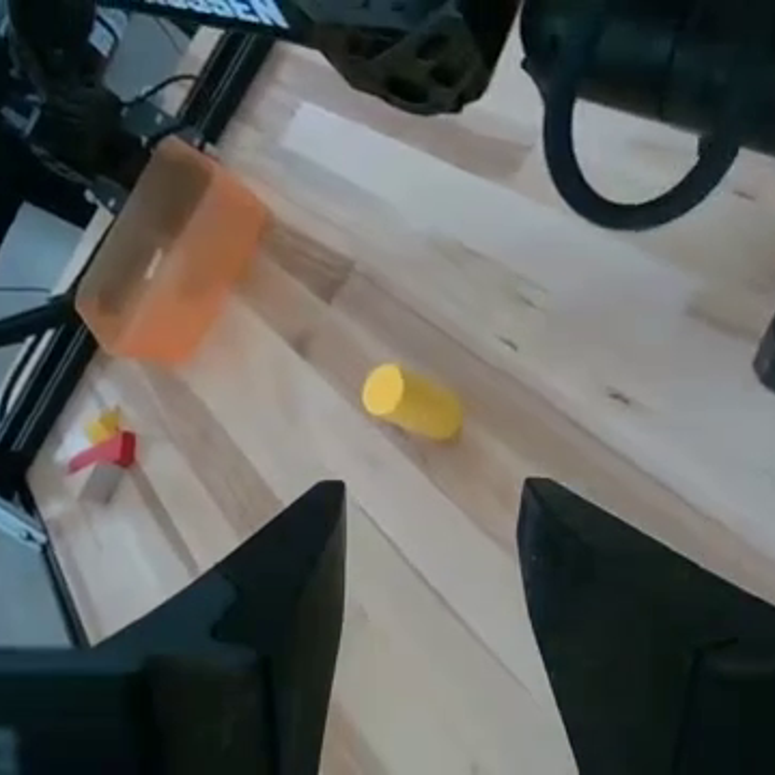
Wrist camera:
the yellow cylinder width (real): 0.03 m
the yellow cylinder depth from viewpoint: 0.38 m
